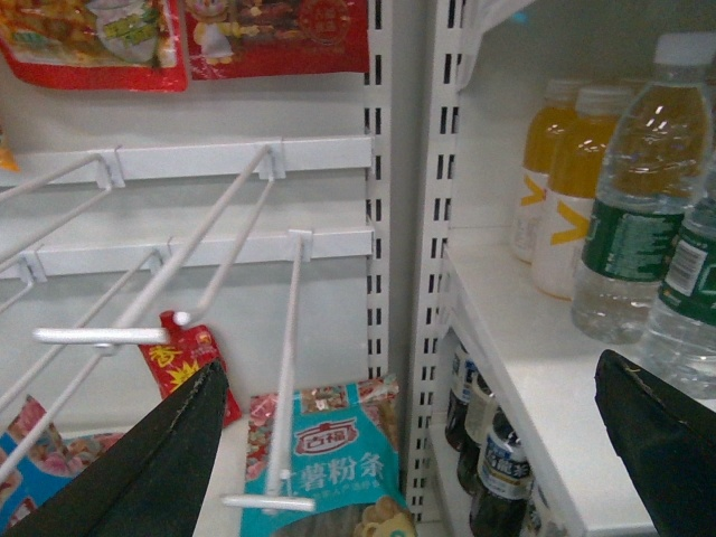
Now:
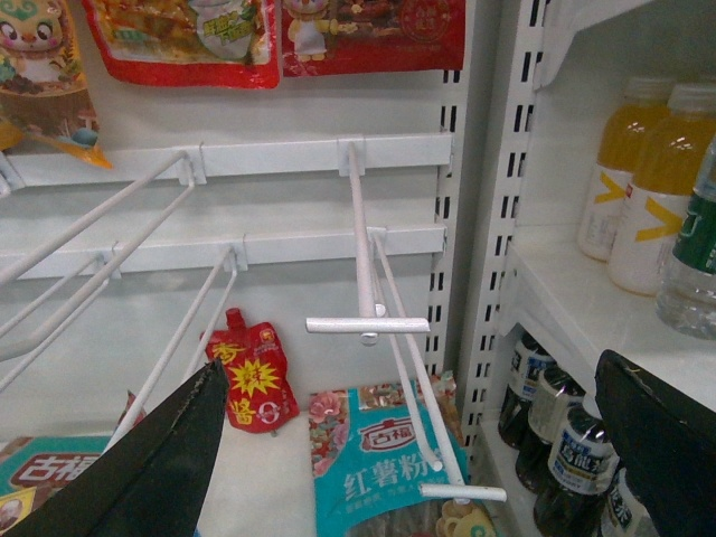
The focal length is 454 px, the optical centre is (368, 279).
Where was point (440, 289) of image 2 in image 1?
[378, 291]
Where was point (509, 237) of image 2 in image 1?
[444, 240]
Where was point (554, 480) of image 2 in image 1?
[482, 484]
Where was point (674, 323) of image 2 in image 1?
[583, 327]
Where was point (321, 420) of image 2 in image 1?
[262, 423]
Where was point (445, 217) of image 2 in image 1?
[378, 220]
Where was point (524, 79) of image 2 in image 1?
[446, 81]
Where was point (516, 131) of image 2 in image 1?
[442, 133]
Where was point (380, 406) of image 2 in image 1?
[320, 409]
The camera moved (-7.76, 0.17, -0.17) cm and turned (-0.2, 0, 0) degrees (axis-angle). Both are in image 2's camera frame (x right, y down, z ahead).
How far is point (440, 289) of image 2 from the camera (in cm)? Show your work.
Same point in image 1: (378, 291)
Lens distortion: small
With the camera's turn undone = (378, 291) rotated by (0.2, 0, 0) degrees = (378, 289)
Shift in x = 378 - 440 = -62 px
Pixels from centre = 378 - 368 = 10 px
Depth = (focal length × move right - pixels from centre × move ahead) / shift = (454 × (-7.76) - 10 × (-0.17)) / (-62) = (-3523.04 - (-1.7)) / (-62) = -3521.34 / (-62) = 56.8 cm
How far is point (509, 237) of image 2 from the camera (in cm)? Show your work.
Same point in image 1: (444, 240)
Lens distortion: small
With the camera's turn undone = (444, 240) rotated by (0.2, 0, 0) degrees = (444, 238)
Shift in x = 444 - 509 = -65 px
Pixels from centre = 444 - 368 = 76 px
Depth = (focal length × move right - pixels from centre × move ahead) / shift = (454 × (-7.76) - 76 × (-0.17)) / (-65) = (-3523.04 - (-12.92)) / (-65) = -3510.12 / (-65) = 54.0 cm
